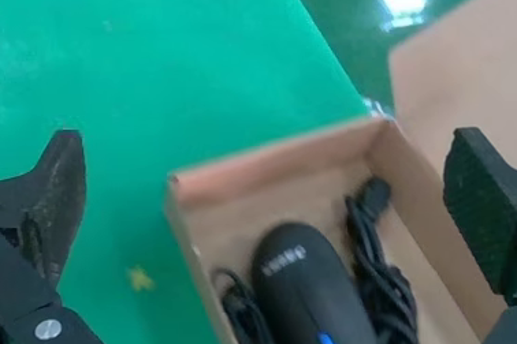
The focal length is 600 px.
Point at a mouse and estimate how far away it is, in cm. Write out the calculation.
Position in the image: (309, 301)
Endpoints: (269, 325), (355, 285)
Span in pixels = sqrt((355 - 269)**2 + (325 - 285)**2) = 95 px
Real span ~ 6.2 cm
Depth = focal length * real span / span in pixels = 600 * 6.2 / 95 = 39.2 cm
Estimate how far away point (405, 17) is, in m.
1.577
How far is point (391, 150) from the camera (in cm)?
48.6
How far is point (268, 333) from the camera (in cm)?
38.9
